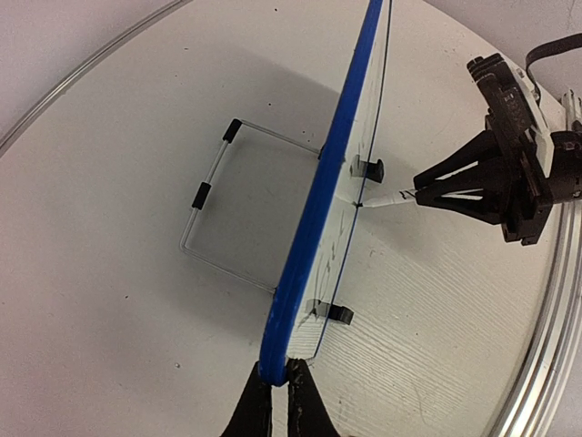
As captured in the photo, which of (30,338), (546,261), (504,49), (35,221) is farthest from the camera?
(504,49)

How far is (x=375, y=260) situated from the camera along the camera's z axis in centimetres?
30.1

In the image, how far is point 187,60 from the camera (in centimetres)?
37.9

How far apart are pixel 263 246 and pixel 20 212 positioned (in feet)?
0.986

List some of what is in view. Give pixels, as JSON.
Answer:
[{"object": "wire prop", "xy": [202, 196]}]

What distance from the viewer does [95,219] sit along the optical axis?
28.8 cm

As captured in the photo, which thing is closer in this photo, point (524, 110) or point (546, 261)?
point (524, 110)

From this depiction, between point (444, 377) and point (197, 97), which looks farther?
point (197, 97)

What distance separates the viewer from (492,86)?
14.1 centimetres

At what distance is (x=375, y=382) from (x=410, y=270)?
119 millimetres

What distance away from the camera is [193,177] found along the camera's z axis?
315 millimetres

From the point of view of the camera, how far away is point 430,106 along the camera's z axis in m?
0.387

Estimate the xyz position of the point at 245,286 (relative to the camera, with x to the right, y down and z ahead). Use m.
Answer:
(-0.035, 0.068, 0.281)

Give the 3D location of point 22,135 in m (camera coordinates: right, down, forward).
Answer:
(-0.369, -0.110, 0.321)

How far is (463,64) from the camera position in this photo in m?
0.437

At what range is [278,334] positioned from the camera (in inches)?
2.60

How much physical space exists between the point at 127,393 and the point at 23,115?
0.431 metres

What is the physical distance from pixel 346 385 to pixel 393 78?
0.394 metres
